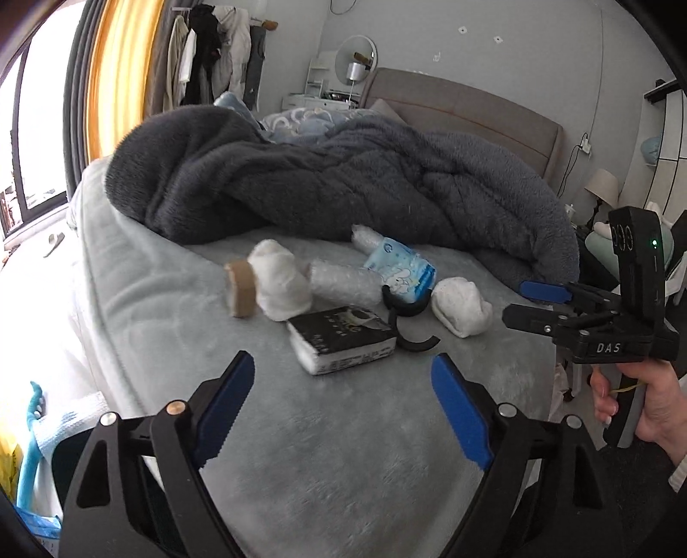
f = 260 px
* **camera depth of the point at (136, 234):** 278 mm
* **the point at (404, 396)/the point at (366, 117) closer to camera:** The point at (404, 396)
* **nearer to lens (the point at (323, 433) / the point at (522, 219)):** The point at (323, 433)
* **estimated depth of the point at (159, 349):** 172 mm
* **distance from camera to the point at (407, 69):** 1598 mm
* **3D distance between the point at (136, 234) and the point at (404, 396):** 376 mm
